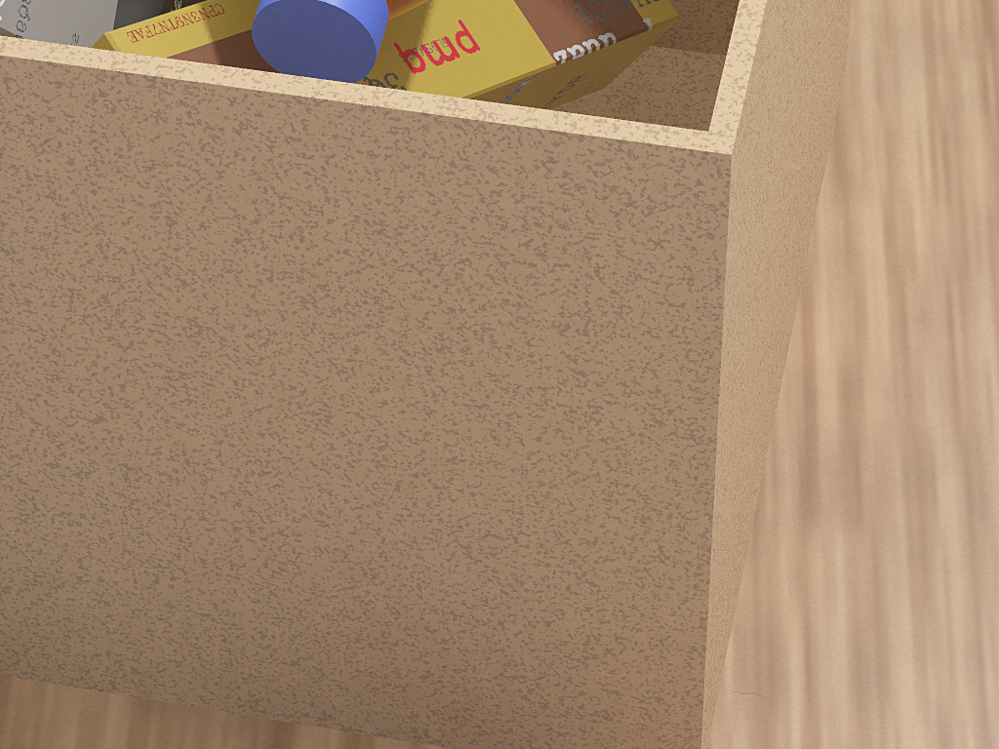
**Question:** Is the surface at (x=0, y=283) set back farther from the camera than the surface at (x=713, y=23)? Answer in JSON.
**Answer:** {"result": false}

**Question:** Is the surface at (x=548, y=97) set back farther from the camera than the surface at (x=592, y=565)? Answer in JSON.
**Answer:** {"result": true}

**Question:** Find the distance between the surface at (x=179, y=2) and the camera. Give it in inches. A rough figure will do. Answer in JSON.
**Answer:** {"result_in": 37}

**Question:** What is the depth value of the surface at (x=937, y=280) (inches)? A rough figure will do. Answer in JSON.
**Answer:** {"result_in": 38}

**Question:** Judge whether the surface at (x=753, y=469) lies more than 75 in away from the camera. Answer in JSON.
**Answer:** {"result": false}

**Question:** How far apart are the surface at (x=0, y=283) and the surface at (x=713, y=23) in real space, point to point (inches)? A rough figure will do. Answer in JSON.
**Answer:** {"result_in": 12}

